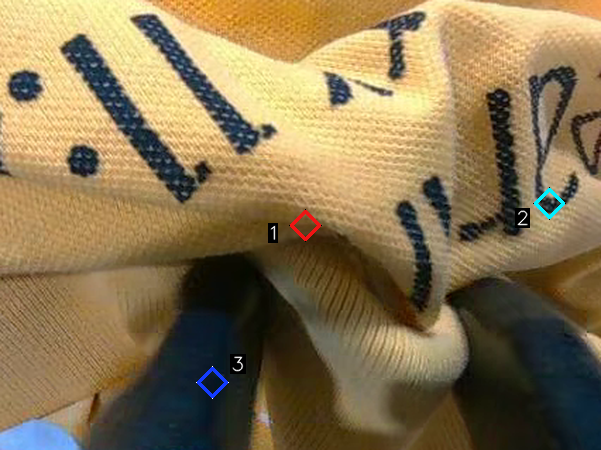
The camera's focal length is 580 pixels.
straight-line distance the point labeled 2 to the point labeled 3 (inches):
2
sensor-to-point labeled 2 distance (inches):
3
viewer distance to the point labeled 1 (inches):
3
